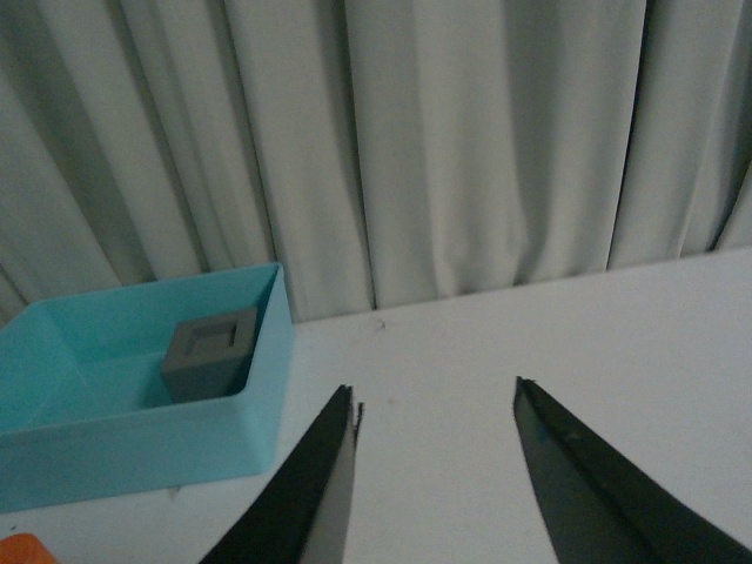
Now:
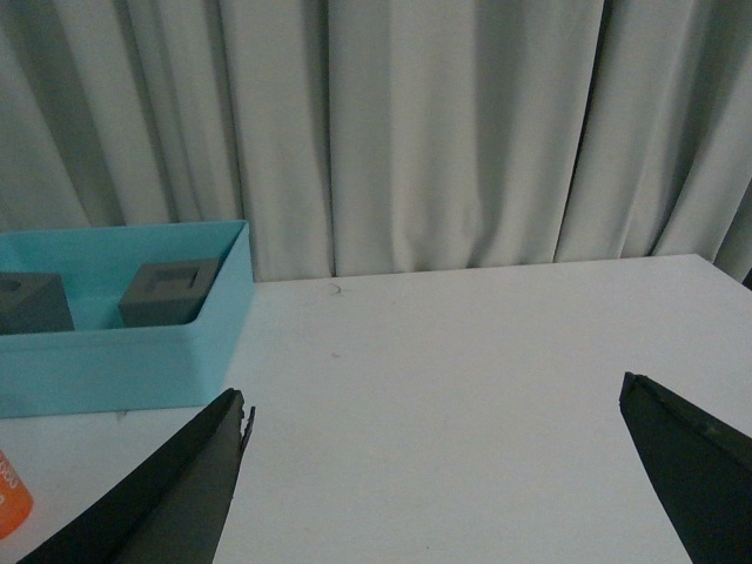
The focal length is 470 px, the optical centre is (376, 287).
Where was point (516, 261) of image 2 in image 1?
[567, 273]
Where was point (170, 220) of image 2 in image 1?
[201, 269]
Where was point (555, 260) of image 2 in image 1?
[609, 267]
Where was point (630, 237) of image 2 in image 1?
[690, 235]
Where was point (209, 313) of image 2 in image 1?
[257, 374]
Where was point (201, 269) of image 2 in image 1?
[240, 322]
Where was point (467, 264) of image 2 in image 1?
[514, 282]
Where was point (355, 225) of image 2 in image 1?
[393, 254]
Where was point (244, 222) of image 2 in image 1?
[278, 265]
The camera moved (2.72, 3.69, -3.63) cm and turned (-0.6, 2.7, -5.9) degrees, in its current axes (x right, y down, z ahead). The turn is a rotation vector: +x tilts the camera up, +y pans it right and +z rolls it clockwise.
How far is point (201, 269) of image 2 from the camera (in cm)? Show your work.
Match in image 1: (240, 322)
Lens distortion: small
With the camera's turn undone = (240, 322) rotated by (0.6, -2.7, 5.9) degrees = (213, 302)
Disparity in y = 302 - 269 = 33 px
Pixels from centre = 302 - 287 = 15 px
Depth = (focal length * move down - pixels from centre * move ahead) / disparity = (470 * 3.69 - 15 * (-3.63)) / 33 = (1734.3 - (-54.45)) / 33 = 1788.75 / 33 = 54.2 cm
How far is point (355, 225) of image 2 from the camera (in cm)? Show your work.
Match in image 1: (393, 254)
Lens distortion: small
With the camera's turn undone = (393, 254) rotated by (0.6, -2.7, 5.9) degrees = (374, 250)
Disparity in y = 250 - 225 = 25 px
Pixels from centre = 250 - 287 = -37 px
Depth = (focal length * move down - pixels from centre * move ahead) / disparity = (470 * 3.69 - (-37) * (-3.63)) / 25 = (1734.3 - 134.31) / 25 = 1599.99 / 25 = 64.0 cm
